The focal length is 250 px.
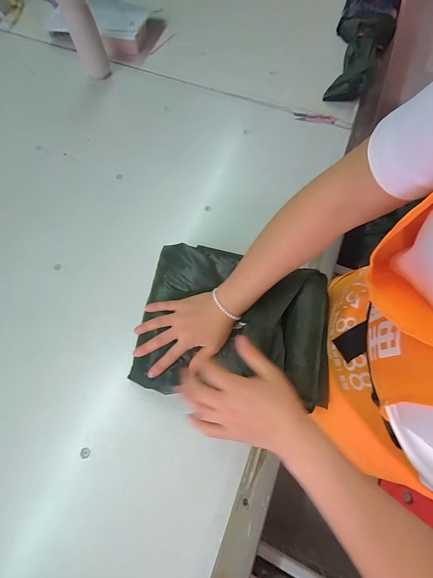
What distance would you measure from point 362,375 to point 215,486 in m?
0.312

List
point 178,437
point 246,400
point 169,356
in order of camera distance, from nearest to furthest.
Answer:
point 246,400 < point 169,356 < point 178,437

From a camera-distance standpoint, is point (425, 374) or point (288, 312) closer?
point (425, 374)

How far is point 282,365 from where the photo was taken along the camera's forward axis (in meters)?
0.334

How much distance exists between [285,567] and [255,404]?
0.754 m

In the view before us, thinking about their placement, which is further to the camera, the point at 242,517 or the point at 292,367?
the point at 242,517

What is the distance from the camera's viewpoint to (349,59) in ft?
2.208

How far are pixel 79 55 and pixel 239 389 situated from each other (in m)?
0.873

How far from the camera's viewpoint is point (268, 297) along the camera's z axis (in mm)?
372

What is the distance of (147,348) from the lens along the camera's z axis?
381 millimetres

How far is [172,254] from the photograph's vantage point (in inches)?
16.25

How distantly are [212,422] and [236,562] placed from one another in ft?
0.801

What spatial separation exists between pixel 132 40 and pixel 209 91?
0.252 metres

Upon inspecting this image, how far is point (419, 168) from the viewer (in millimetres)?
200

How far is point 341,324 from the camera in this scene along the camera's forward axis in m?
0.348

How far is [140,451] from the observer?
1.773 feet

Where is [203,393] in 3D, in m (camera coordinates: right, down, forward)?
(-0.016, 0.119, 0.288)

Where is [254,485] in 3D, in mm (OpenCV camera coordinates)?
(56, 291, 384)

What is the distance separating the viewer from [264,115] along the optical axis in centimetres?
62.9

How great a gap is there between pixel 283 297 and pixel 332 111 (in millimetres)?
585

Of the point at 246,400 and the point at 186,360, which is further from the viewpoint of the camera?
the point at 186,360

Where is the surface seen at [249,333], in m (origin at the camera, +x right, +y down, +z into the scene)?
(0.049, 0.067, 0.381)

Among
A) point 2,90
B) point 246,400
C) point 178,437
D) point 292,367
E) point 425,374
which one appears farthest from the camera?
point 2,90
